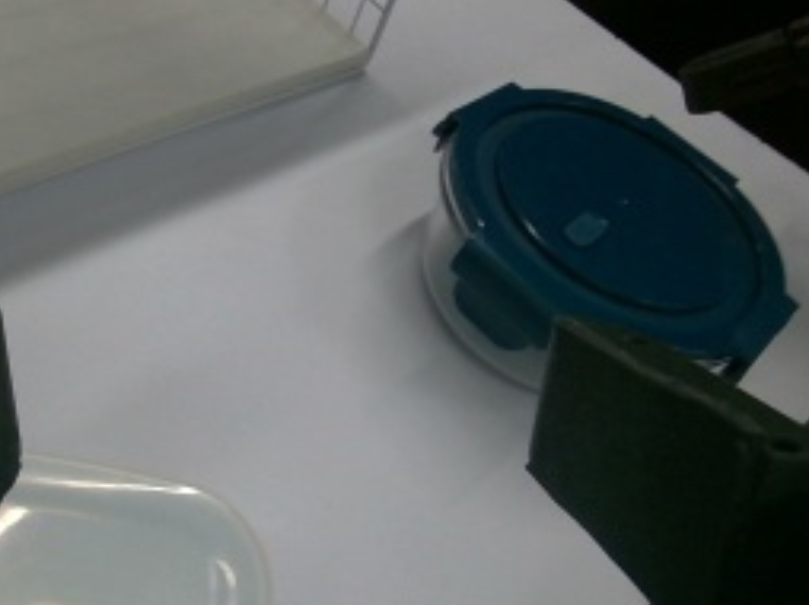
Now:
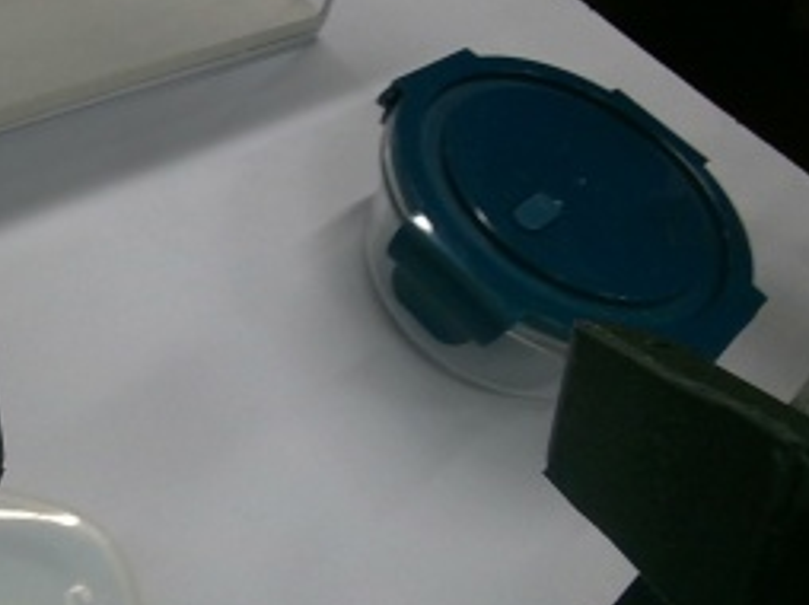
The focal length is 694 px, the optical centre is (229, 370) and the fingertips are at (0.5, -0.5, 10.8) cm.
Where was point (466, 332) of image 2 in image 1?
[525, 339]
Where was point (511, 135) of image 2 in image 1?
[558, 160]
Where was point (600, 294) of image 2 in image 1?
[644, 303]
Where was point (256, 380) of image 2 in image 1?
[331, 383]
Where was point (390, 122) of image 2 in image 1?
[446, 149]
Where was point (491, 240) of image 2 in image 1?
[545, 255]
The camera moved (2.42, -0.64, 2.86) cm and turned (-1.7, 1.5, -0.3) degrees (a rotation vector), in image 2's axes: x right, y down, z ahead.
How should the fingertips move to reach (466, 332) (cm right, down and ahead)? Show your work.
In image 1: (525, 339)
Lens distortion: small
With the camera's turn undone = (525, 339) rotated by (1.7, -1.5, 0.3) degrees = (504, 320)
Disparity in x = 504 - 466 = 38 px
Pixels from centre = 504 - 229 = 275 px
Depth = (focal length * move right - pixels from centre * move ahead) / disparity = (694 * 2.42 - 275 * 2.86) / 38 = (1679.48 - 786.5) / 38 = 892.98 / 38 = 23.5 cm
Right of the camera = (x - centre x) * depth / focal length = (466 - 229) * 23.5 / 694 = 8.0 cm
Down from the camera = (y - centre y) * depth / focal length = (332 - 370) * 23.5 / 694 = -1.3 cm
Offset = (right, down, depth) - fingertips = (8.0, -1.3, 23.5) - (0.5, -0.5, 10.8) = (7.5, -0.8, 12.7) cm
Between the fingers? no
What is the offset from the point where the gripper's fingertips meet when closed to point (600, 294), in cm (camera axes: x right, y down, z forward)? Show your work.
In image 1: (644, 303)
Lens distortion: small, but the shift is too small to rely on once the turn is undone
Depth by eye ~ 23.1 cm
Right of the camera = (x - centre x) * depth / focal length = (600 - 229) * 23.1 / 694 = 12.3 cm
Down from the camera = (y - centre y) * depth / focal length = (294 - 370) * 23.1 / 694 = -2.5 cm
Offset = (right, down, depth) - fingertips = (12.3, -2.5, 23.1) - (0.5, -0.5, 10.8) = (11.8, -2.0, 12.3) cm
Between the fingers? no
